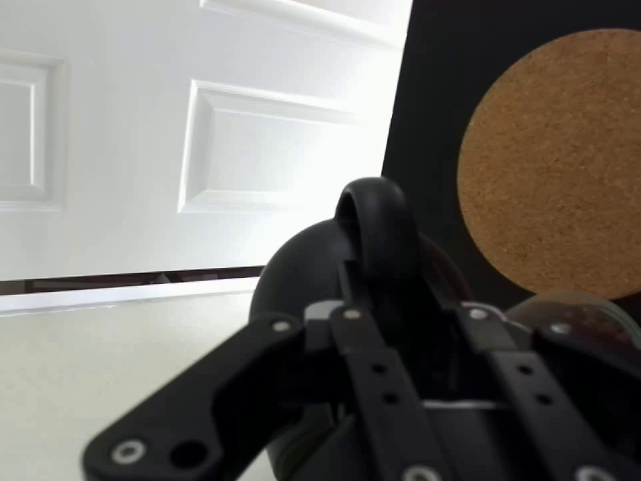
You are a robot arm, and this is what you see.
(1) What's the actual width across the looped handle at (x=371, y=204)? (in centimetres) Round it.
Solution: 2 cm
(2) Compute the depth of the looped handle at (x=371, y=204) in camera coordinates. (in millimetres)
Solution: 168 mm
